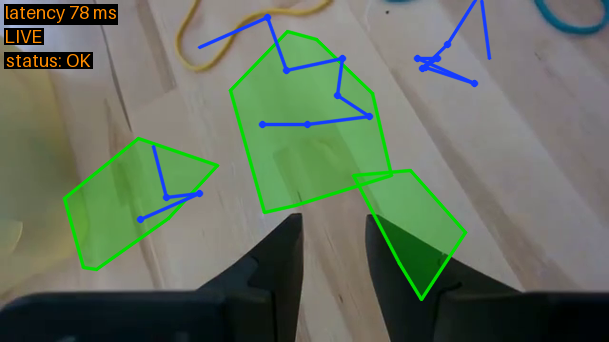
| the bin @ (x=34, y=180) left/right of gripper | Left. |
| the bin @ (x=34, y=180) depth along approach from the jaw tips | 7.5cm. |
